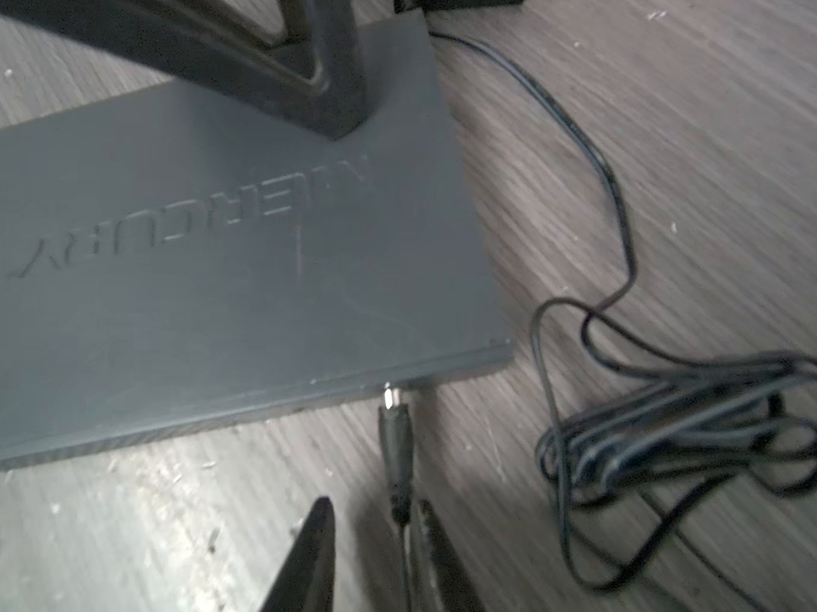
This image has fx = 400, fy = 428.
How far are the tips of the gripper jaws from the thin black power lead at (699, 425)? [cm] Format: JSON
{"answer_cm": 8.1}
